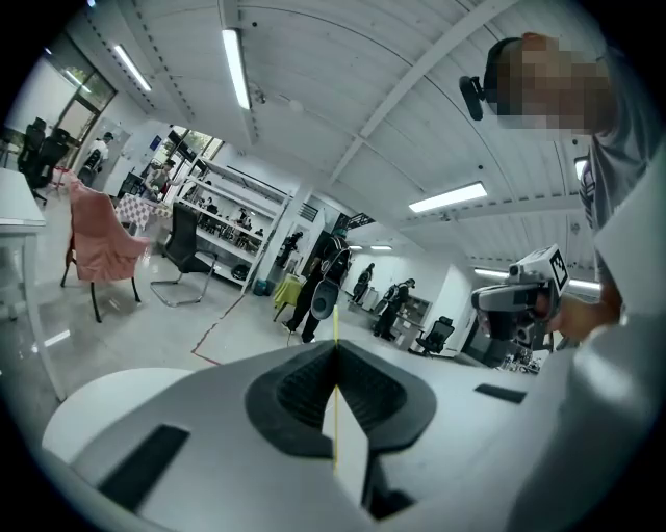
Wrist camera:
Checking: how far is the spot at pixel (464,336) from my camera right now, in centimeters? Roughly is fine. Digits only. 378
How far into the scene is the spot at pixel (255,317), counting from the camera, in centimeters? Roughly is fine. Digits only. 185
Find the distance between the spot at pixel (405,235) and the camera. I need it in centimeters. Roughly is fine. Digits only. 367
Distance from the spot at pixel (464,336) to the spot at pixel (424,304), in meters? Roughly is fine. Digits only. 2.33
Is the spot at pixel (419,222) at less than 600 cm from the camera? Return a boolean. True
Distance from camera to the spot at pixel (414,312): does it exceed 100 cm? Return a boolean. True
